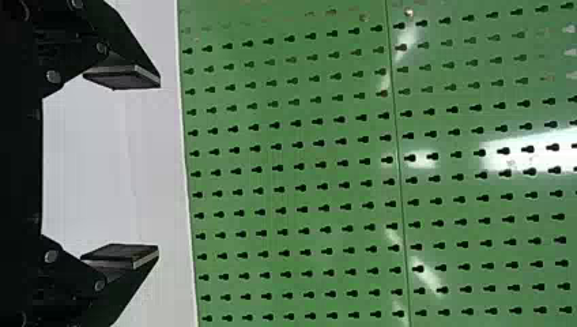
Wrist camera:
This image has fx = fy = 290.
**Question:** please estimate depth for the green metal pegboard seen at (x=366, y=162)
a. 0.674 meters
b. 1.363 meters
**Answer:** a

